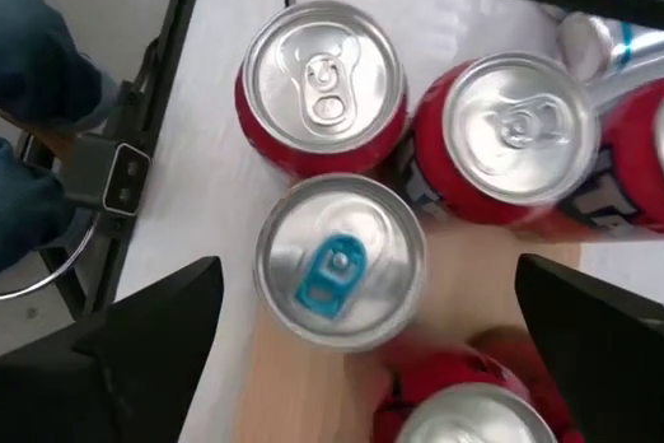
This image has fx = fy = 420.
Q: Measuring distance in pixels from the image's bottom edge, which of the red can seen at (658,192) or the cylindrical blue-tabbed aluminium can seen at (609,47) is closer?
A: The red can
Q: Would moving the gripper rightward in the image take it from the cylindrical blue-tabbed aluminium can seen at (609,47) toward the silver can seen at (341,266)?
A: No
Q: Flicking between left and right images of a stereo camera here, which would appear to jump more: the silver can seen at (341,266) or the cylindrical blue-tabbed aluminium can seen at (609,47)?
A: The silver can
Q: To focus on the cylindrical blue-tabbed aluminium can seen at (609,47) instead of the silver can seen at (341,266), should a photographer set the lens nearer or farther?
A: Farther
Q: Is the strip of image to the left of the red can seen at (658,192) narrower than the strip to its right?
A: No
Q: With a horizontal ruler's zero at the left edge of the photo, which has the smaller reading, the silver can seen at (341,266) or the cylindrical blue-tabbed aluminium can seen at (609,47)?
A: The silver can
